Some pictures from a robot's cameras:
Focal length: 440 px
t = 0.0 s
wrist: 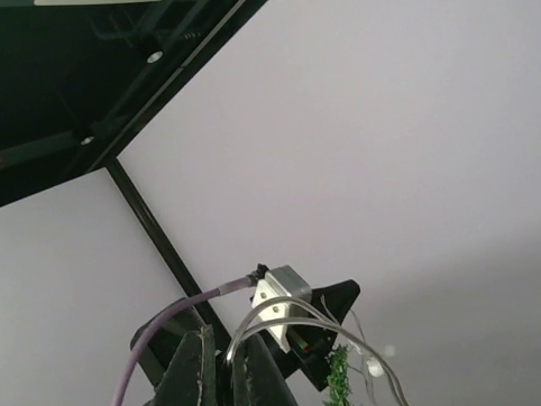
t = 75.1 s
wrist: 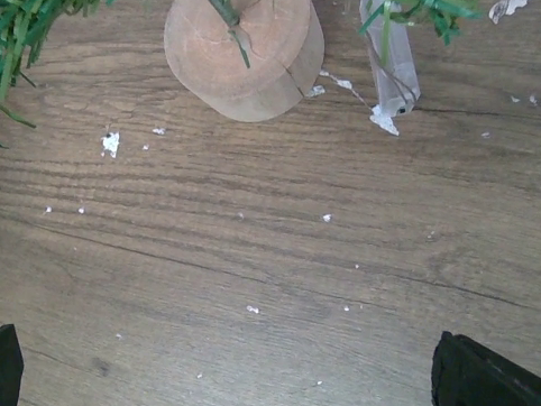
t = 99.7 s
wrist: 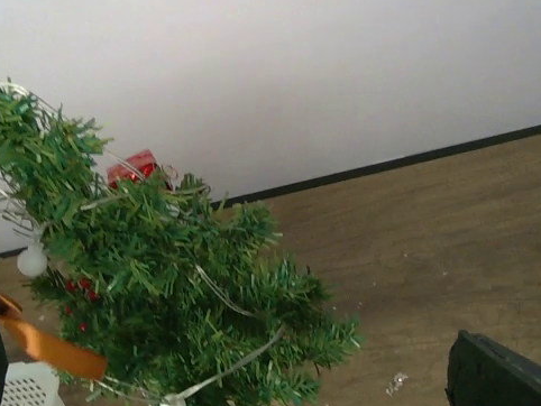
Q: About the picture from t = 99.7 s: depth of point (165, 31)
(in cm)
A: approx. 58.3 cm
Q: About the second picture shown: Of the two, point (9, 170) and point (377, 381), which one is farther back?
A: point (9, 170)
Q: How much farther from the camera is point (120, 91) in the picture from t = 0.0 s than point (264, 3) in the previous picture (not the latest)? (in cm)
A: 383.3 cm
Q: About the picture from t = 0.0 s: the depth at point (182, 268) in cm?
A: approx. 115.9 cm
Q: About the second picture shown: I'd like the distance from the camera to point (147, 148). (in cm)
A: approx. 32.8 cm
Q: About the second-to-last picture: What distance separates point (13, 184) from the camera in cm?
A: approx. 36.0 cm
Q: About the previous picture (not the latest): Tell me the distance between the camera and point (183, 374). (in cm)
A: approx. 30.2 cm
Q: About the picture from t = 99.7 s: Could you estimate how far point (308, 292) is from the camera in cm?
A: approx. 33.1 cm
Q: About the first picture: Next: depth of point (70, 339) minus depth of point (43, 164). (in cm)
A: approx. -331.0 cm
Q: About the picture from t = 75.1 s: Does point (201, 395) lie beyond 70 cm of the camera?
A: no
